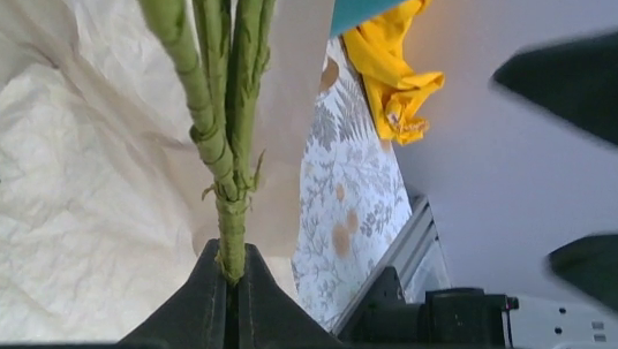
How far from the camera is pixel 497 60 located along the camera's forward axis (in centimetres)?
72.0

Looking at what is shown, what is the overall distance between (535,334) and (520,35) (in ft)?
1.362

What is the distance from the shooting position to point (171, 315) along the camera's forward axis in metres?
0.085

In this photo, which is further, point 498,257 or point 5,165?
point 498,257

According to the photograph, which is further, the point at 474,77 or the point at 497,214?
the point at 497,214

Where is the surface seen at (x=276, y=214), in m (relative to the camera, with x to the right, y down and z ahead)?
(-0.022, 0.025, 0.311)

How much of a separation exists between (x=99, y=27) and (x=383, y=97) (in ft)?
1.614

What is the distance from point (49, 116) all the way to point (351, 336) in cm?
37.8

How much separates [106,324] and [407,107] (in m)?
0.521

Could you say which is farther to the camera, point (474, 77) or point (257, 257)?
point (474, 77)

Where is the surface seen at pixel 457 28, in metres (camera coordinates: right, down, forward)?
(0.202, -0.203, 0.724)

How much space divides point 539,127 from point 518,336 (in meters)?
0.368

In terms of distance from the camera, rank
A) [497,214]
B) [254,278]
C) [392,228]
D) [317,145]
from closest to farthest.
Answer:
[254,278]
[317,145]
[392,228]
[497,214]

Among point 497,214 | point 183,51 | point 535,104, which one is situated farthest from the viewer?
point 497,214

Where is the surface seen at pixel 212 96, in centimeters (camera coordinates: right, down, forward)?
(-1.5, -1.2, 7.5)

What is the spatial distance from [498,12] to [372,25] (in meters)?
0.180

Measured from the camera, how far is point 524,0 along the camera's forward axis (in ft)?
2.242

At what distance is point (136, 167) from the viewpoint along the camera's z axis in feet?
0.997

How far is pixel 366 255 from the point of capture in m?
0.600

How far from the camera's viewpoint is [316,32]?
0.261m

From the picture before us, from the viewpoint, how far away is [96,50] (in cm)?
24.1

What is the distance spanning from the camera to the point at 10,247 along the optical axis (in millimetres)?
237

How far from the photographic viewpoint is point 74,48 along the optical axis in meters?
0.238
